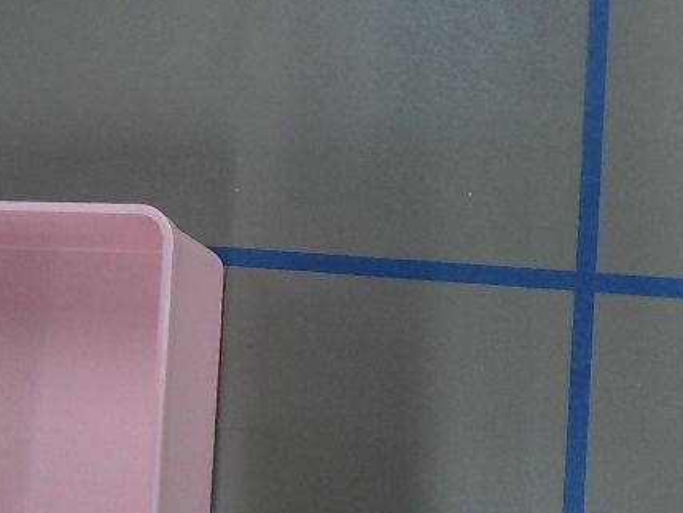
Looking through the camera, the spot at pixel (416,2) is about 39.8 cm away.
Looking through the camera, the spot at pixel (648,7) is about 38.1 cm away.
Looking through the camera, the spot at pixel (508,509) is about 37.1 cm away.
